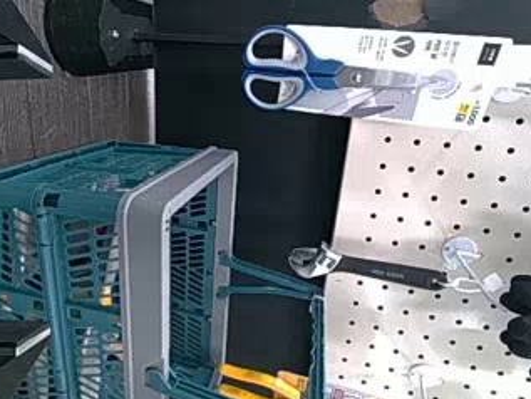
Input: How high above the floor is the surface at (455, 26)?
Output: ~14.4in
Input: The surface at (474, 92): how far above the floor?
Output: ~14.1in
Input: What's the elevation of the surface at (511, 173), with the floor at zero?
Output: ~17.2in
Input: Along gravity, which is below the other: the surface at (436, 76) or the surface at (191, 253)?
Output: the surface at (191, 253)
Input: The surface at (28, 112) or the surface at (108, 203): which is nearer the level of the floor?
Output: the surface at (28, 112)
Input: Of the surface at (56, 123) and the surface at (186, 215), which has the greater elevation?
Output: the surface at (186, 215)
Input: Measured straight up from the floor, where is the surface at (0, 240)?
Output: ~0.7in
